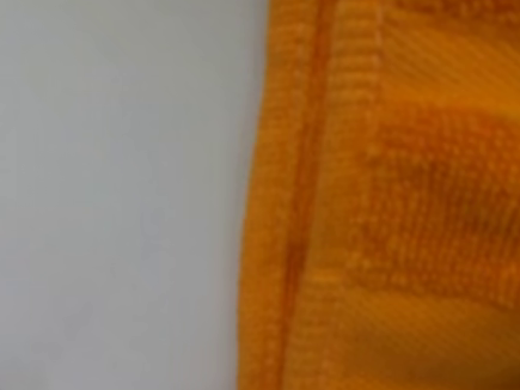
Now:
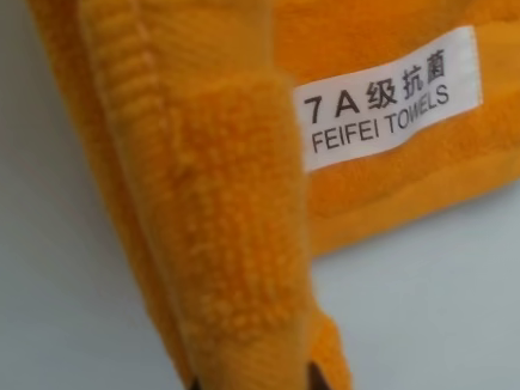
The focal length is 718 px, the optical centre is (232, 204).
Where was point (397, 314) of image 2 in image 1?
out of view
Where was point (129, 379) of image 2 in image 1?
out of view
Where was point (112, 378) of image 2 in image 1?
out of view
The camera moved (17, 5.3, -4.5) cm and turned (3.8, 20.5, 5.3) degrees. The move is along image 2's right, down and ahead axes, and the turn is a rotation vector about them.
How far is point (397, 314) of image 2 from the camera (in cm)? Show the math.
Same point in image 1: out of view, so can't triangulate
Depth by eye ≈ 30.1 cm
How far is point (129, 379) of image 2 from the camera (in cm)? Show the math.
Same point in image 1: out of view, so can't triangulate
Depth by eye ≈ 26.1 cm
